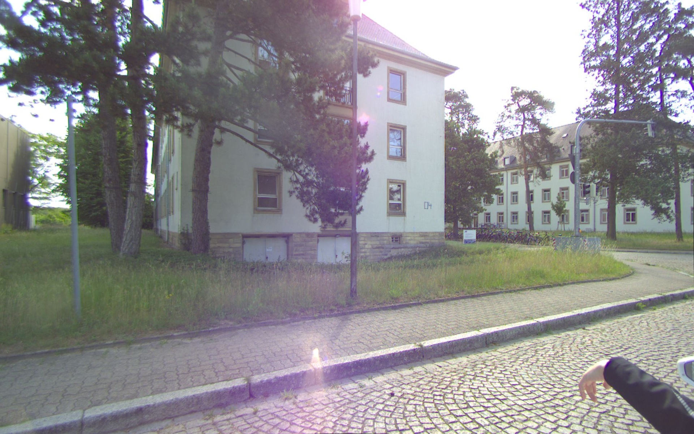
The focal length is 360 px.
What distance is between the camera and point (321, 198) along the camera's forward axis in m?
12.7

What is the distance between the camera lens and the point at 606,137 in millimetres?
27511

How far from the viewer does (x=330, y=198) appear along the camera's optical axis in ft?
40.5

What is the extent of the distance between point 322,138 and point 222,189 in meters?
10.1

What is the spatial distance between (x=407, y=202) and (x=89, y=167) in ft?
125

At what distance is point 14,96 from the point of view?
8039 millimetres

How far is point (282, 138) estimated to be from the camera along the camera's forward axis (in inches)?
413

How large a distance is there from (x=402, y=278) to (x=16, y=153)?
41792mm

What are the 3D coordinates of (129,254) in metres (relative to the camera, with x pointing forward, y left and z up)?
(10.85, 6.70, -1.03)

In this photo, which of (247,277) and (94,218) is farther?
(94,218)

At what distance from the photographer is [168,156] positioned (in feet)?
75.6

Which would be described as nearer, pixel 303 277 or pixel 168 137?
pixel 303 277

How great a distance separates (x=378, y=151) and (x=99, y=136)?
14425 millimetres

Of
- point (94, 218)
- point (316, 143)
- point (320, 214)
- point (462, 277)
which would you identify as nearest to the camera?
point (462, 277)

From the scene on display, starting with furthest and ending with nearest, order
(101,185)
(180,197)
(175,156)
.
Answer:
1. (175,156)
2. (180,197)
3. (101,185)

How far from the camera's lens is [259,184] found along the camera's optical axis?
22040 millimetres

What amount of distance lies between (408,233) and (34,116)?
19008mm

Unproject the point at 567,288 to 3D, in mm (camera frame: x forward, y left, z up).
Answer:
(7904, -4831, -1458)

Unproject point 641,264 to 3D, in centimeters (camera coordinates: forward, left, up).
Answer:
(1371, -1123, -167)

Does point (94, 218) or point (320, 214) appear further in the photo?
point (94, 218)

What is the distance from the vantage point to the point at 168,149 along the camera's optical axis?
23036mm

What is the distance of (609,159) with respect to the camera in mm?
26357

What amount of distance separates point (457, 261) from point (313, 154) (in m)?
5.89
